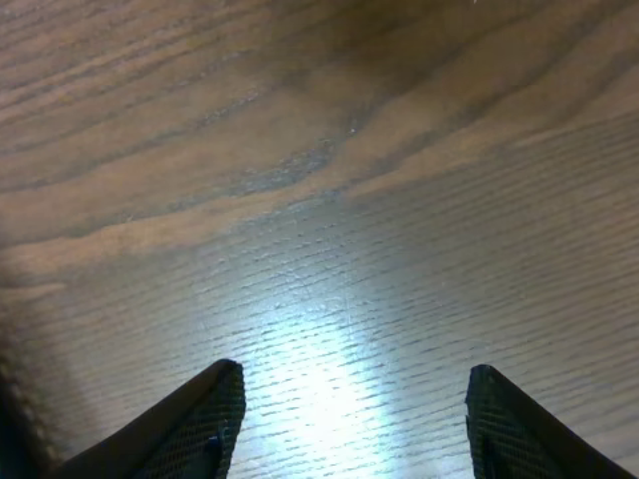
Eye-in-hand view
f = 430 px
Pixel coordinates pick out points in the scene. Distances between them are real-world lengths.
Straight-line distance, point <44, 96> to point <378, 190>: 149 millimetres.
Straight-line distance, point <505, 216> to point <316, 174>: 84 millimetres.
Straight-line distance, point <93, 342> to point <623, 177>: 255 millimetres.
